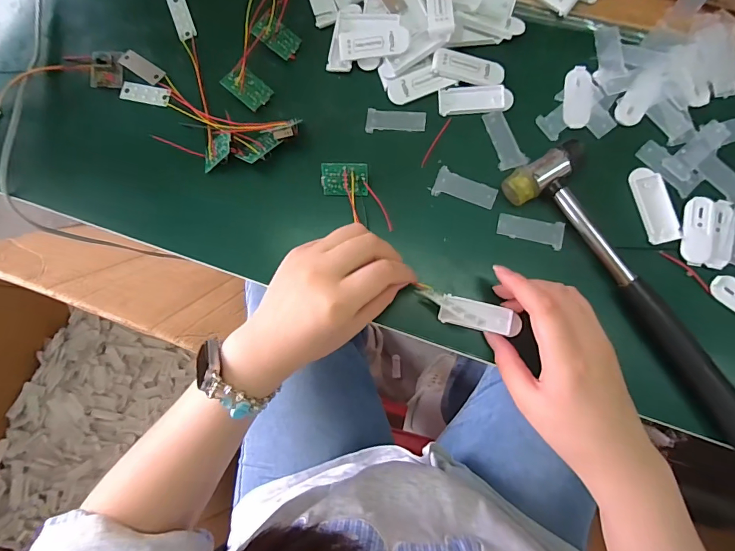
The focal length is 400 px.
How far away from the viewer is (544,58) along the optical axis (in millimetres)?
318

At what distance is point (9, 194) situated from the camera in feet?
1.151

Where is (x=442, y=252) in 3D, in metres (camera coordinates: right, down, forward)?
(0.058, -0.018, 0.311)

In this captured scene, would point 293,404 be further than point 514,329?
Yes

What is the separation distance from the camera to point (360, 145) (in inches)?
12.77

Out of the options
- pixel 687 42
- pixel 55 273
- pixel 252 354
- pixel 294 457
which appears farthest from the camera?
pixel 55 273

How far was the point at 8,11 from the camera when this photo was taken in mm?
384

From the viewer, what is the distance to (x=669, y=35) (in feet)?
1.000

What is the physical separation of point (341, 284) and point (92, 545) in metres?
0.232

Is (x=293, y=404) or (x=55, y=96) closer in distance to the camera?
(x=55, y=96)

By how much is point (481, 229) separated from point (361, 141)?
4.70 inches

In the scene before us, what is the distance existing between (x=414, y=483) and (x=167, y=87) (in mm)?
403

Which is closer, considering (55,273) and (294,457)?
(294,457)

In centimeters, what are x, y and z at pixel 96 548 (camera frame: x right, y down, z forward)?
(-17.2, 17.4, 25.5)

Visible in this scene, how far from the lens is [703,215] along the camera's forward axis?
0.290m

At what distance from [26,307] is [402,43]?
47.00 inches

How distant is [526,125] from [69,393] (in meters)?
1.013

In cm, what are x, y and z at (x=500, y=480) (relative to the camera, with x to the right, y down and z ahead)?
(14.8, 22.8, 44.7)

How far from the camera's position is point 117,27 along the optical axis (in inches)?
14.36

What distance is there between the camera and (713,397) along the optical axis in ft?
0.874

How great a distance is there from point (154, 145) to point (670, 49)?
1.365 feet

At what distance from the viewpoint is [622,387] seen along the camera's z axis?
0.821 feet

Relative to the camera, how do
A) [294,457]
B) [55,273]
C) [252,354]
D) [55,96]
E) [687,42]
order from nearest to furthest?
[252,354], [687,42], [55,96], [294,457], [55,273]
